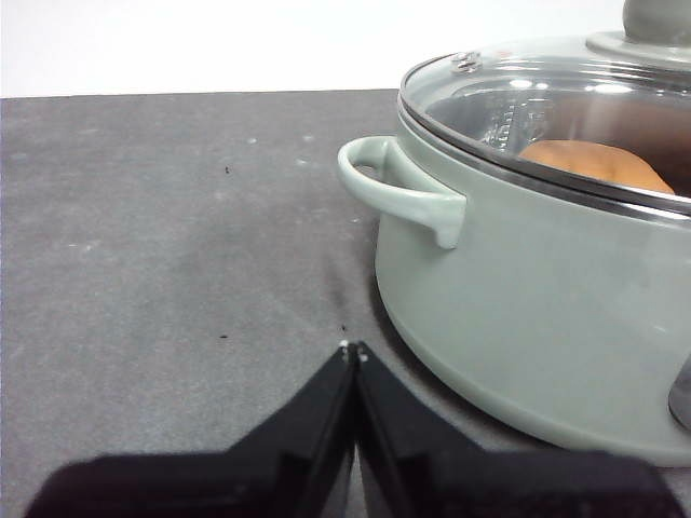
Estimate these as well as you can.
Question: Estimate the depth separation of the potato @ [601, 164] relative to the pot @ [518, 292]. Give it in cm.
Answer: 8.1

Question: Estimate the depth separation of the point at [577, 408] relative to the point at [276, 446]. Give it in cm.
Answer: 12.0

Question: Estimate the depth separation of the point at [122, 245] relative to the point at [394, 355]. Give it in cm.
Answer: 9.0

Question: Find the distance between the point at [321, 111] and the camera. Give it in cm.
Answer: 65.7

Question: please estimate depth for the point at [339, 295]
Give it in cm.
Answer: 33.3

